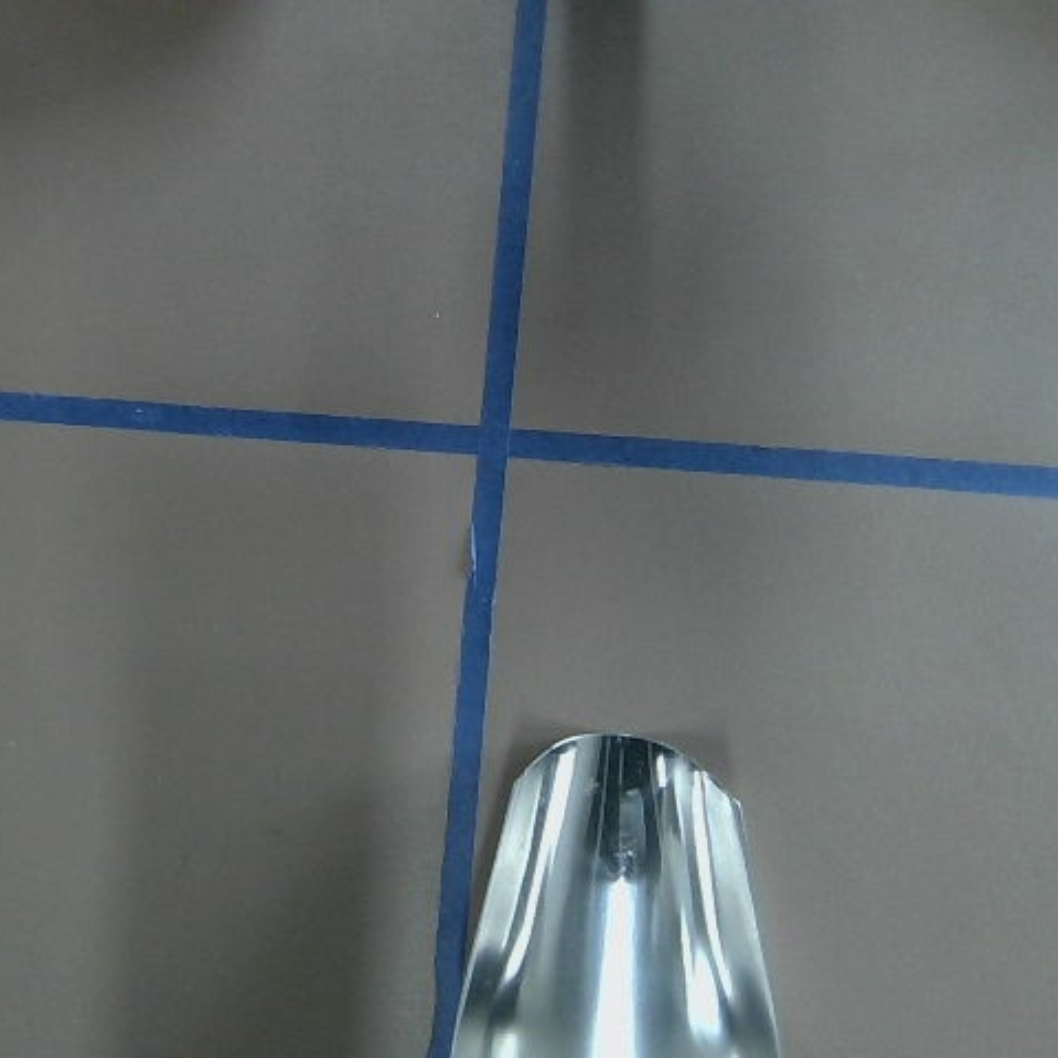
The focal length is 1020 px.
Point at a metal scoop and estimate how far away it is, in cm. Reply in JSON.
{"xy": [616, 948], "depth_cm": 31.6}
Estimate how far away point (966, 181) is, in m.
0.33
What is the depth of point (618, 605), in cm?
34.0
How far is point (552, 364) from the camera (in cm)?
34.3
